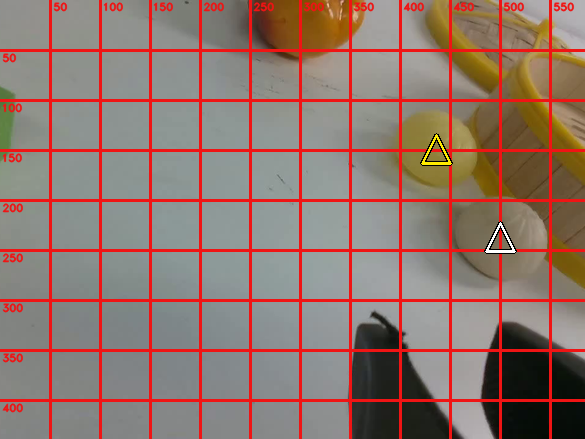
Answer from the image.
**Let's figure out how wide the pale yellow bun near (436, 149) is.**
0.055 m

